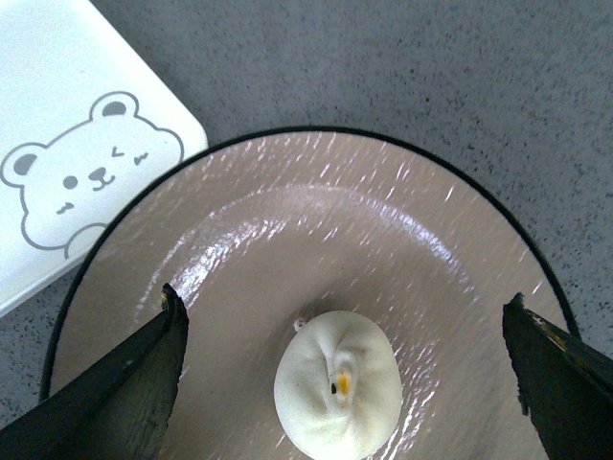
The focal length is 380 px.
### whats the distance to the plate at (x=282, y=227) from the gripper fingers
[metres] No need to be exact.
Close to 0.09 m.

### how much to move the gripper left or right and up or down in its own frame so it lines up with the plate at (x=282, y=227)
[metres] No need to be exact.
The gripper should go 0.02 m left and 0.02 m down.

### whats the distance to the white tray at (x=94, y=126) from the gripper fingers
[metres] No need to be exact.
Close to 0.22 m.

